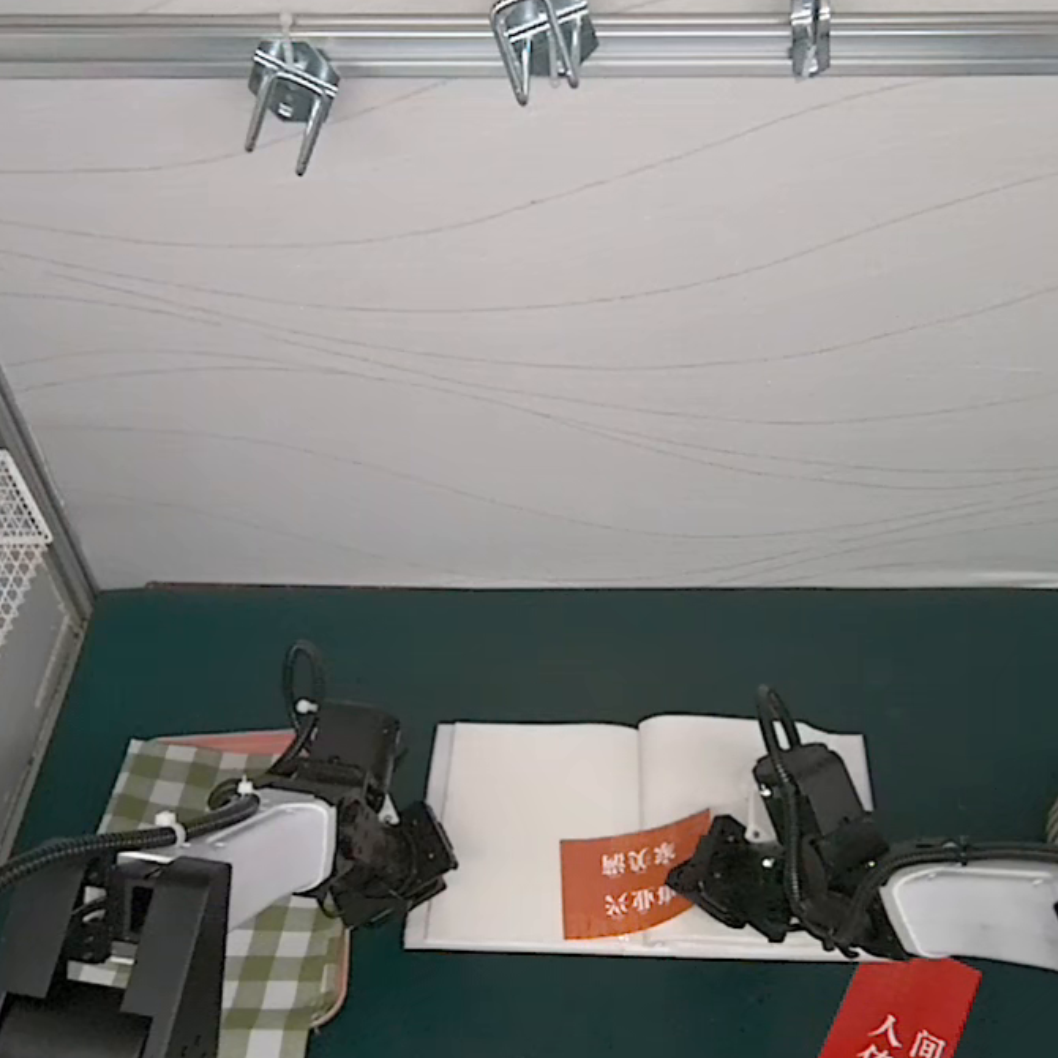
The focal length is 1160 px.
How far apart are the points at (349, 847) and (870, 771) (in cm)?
54.0
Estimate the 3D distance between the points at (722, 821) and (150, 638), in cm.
69.0
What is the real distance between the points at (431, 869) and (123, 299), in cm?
56.4
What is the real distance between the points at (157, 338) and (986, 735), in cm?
85.0
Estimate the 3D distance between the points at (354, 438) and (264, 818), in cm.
54.9
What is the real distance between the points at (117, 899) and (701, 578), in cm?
80.4
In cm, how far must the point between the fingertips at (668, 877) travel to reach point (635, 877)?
3.6
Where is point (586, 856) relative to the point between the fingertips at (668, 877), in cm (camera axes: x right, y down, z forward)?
-7.0, -1.3, 3.3
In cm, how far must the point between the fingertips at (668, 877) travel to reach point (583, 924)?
8.3
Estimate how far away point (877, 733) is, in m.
1.13
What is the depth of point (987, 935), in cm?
64.7
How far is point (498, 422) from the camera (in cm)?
110.8
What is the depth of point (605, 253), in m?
0.97
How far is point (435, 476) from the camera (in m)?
1.17
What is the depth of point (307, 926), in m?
0.98
